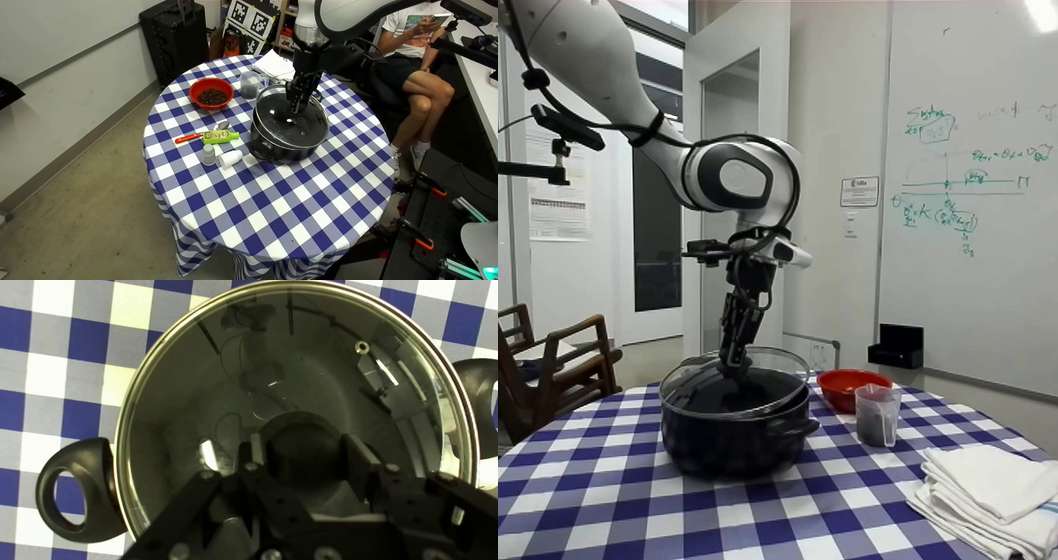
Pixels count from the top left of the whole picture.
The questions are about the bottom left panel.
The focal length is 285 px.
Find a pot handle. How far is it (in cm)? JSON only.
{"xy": [87, 497], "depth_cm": 21.9}
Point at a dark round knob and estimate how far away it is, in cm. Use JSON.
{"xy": [306, 444], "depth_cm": 15.3}
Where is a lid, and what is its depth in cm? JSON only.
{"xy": [310, 368], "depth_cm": 21.3}
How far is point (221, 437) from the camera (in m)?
0.216
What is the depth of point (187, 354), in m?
0.209
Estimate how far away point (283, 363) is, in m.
0.215
